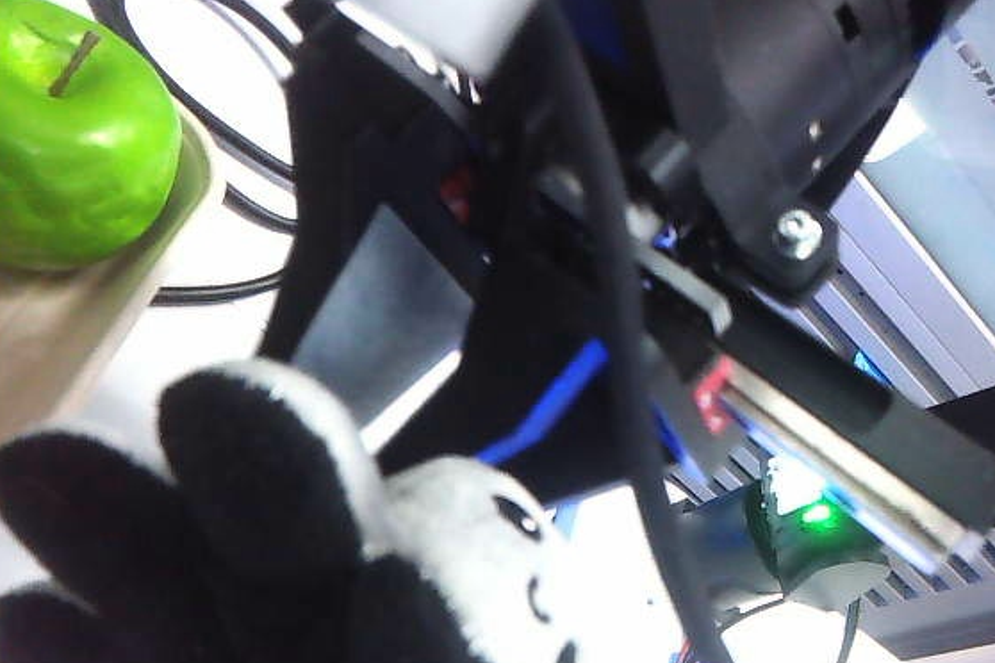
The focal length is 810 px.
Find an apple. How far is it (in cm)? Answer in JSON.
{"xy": [84, 127], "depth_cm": 23.7}
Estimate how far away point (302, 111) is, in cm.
14.2
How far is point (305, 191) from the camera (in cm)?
14.6
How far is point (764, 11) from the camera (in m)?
0.126
